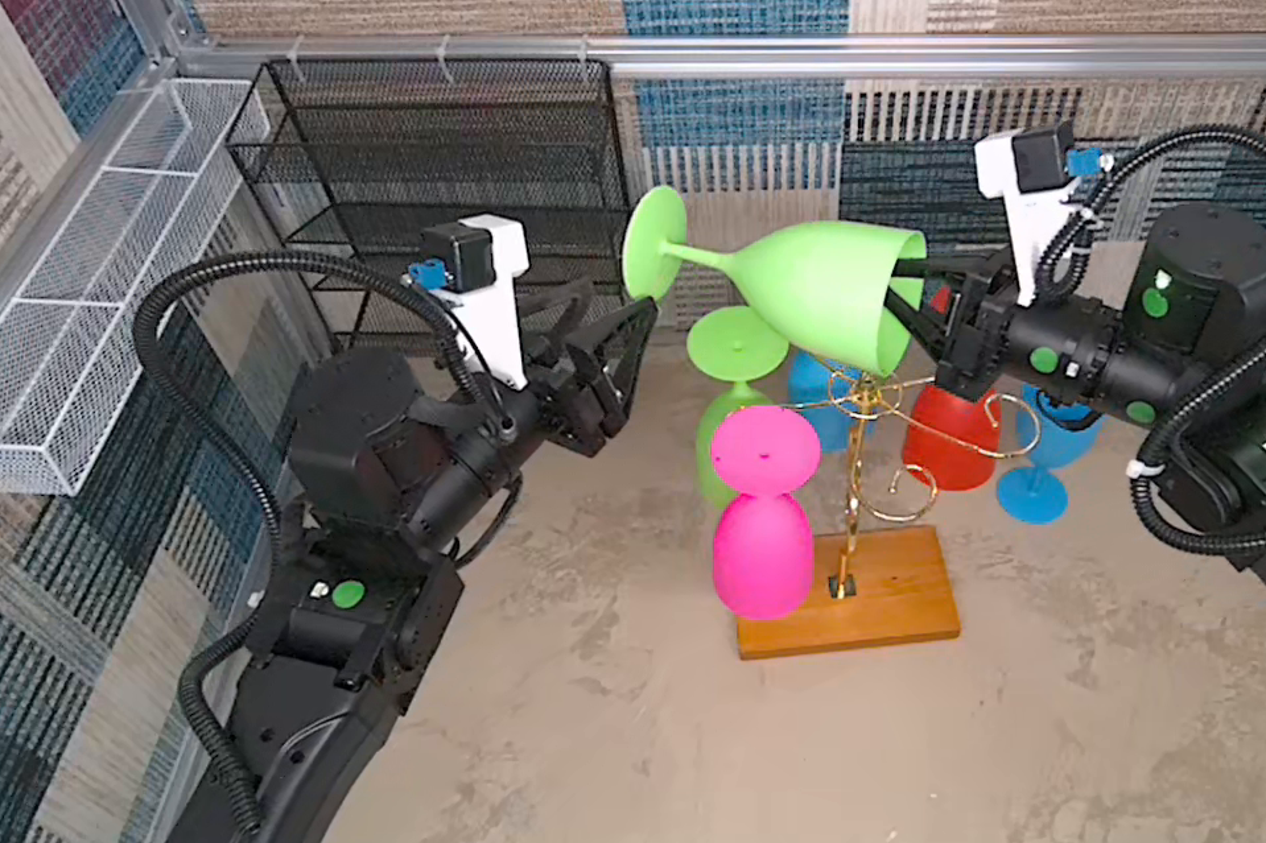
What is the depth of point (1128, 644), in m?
0.965
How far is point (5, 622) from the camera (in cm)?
74.7
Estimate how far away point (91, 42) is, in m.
0.860
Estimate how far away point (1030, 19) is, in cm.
96.2
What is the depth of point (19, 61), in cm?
77.2
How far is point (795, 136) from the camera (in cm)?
106.1
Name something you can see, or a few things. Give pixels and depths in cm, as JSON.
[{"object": "pink wine glass", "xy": [766, 453], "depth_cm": 68.5}]
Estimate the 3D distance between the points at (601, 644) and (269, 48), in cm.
64.6
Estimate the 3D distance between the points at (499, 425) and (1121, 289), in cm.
90.8
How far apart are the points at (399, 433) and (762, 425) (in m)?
0.285
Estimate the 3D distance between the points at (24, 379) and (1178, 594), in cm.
100.4
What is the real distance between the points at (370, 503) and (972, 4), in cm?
74.8
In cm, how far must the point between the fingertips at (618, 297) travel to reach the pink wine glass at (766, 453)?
14.5
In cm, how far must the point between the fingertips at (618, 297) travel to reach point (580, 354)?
9.1
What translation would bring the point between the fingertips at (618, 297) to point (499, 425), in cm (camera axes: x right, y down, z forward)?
-5.5, 8.3, -8.0
